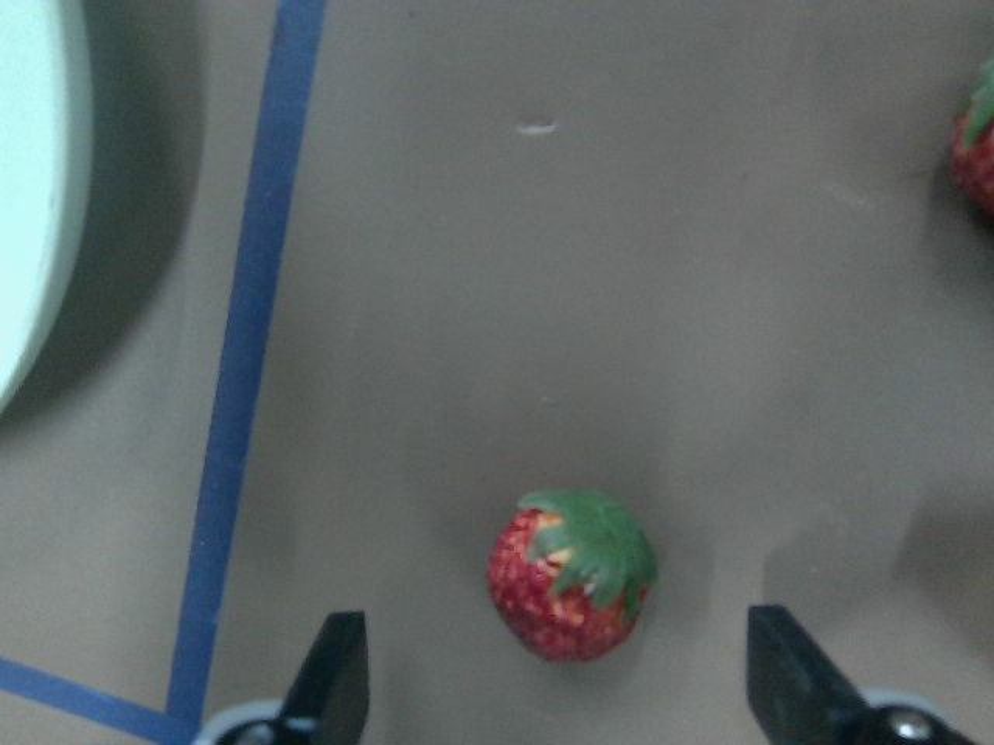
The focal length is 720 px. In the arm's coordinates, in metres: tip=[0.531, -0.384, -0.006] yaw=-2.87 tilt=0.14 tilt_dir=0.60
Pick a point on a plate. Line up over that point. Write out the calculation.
Plate: at (47, 101)
Going straight down, the gripper lands at: (553, 634)
Error right in the picture ≈ -0.090 m
Error up in the picture ≈ 0.113 m
Picture right, in the arm's axes = (cos(yaw), sin(yaw)) = (cos(-2.87), sin(-2.87)) = (-0.963, -0.268)
Picture up, in the arm's axes = (-sin(yaw), cos(yaw)) = (0.268, -0.963)
Move = error right × picture right + error up × picture up = -0.090 × (-0.963, -0.268) + 0.113 × (0.268, -0.963) = (0.117, -0.085) m
Target = tip + move = (0.531, -0.384) + (0.117, -0.085) = (0.648, -0.469) m
Length of the move = √(0.117² + (-0.085)²) = 0.145 m
Lined up to begin with (within 0.02 m)? 0.145 ≥ 0.02, so no
